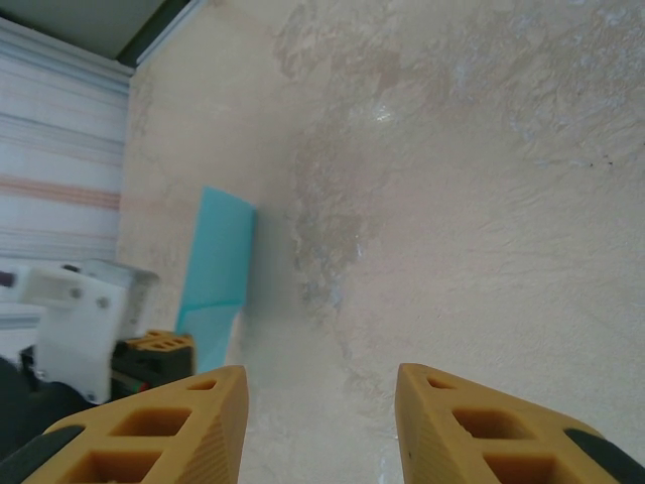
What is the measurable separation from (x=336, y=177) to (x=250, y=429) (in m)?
0.252

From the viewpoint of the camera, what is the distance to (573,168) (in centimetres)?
20.7

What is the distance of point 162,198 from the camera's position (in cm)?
58.3

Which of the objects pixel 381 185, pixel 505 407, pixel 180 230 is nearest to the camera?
pixel 505 407

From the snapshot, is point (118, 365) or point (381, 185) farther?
point (381, 185)

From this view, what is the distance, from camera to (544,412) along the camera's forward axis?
0.068 metres

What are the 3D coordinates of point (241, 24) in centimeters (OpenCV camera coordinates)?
(-9.3, -25.5, 46.8)

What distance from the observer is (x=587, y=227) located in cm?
20.0

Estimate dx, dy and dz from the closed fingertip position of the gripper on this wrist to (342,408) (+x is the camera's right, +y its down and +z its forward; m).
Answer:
(0.016, 0.096, 0.210)

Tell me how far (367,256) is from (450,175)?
85mm

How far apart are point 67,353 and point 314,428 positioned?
0.192 m

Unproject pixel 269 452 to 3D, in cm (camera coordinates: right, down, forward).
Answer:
(-4.6, 19.3, 35.9)

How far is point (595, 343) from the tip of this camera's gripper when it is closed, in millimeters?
168

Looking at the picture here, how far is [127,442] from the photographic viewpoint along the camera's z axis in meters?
0.060

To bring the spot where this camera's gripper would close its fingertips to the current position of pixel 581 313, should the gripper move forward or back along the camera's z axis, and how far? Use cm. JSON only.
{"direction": "forward", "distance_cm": 10.5}

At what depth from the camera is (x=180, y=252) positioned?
525 millimetres

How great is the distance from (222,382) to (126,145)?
75.7 centimetres

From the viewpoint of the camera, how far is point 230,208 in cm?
37.8

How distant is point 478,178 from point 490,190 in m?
0.011

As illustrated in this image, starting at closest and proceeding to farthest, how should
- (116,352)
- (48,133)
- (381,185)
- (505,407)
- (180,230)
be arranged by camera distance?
(505,407) → (116,352) → (381,185) → (180,230) → (48,133)

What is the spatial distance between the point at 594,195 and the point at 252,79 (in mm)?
358

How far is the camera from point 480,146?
0.245m

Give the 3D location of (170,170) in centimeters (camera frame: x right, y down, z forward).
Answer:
(-21.7, -10.0, 57.4)

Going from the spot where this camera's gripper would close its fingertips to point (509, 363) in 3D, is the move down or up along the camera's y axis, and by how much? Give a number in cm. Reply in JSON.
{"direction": "down", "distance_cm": 3.5}

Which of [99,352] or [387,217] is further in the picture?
[387,217]

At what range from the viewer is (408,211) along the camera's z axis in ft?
0.912

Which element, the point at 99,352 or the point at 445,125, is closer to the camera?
the point at 99,352
